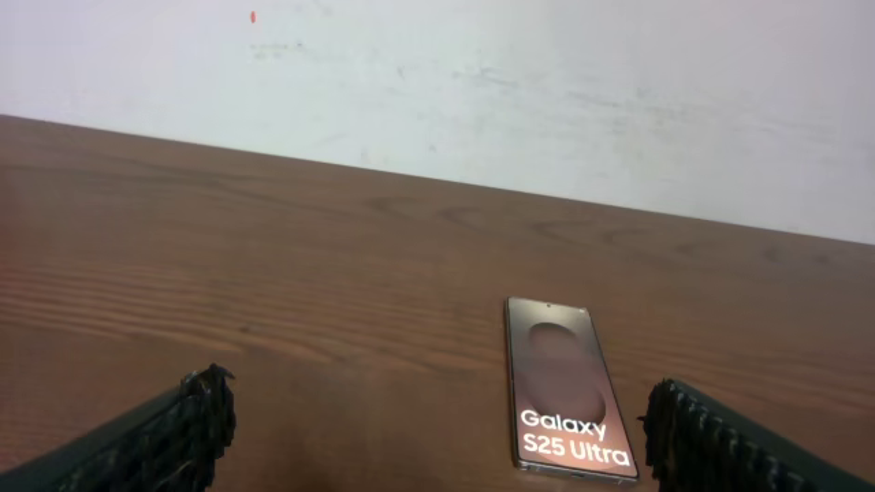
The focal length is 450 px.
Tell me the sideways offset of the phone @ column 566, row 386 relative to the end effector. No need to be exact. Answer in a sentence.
My estimate is 93 mm right.
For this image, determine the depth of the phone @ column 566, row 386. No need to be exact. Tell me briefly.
Depth: 325 mm.
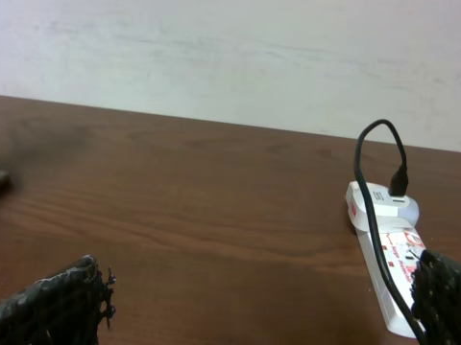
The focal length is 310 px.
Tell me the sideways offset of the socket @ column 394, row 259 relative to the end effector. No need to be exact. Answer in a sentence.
My estimate is 133 mm right.
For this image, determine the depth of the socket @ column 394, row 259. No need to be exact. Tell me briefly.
Depth: 291 mm.
